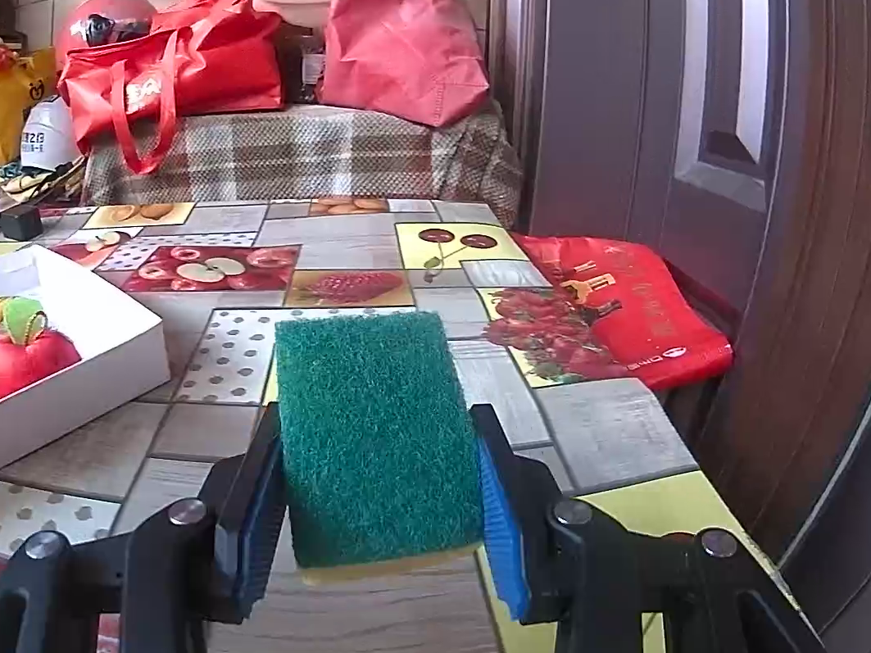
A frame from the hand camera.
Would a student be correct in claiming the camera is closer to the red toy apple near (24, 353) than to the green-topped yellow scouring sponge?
no
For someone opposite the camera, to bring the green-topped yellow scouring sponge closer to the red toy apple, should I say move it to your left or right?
right
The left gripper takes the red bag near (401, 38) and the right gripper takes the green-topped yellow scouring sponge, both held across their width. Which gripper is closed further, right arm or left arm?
right arm
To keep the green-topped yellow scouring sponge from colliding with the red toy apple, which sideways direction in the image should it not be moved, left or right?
left
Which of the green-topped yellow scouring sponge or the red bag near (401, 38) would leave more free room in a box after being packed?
the green-topped yellow scouring sponge
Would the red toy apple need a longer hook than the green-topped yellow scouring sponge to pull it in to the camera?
yes
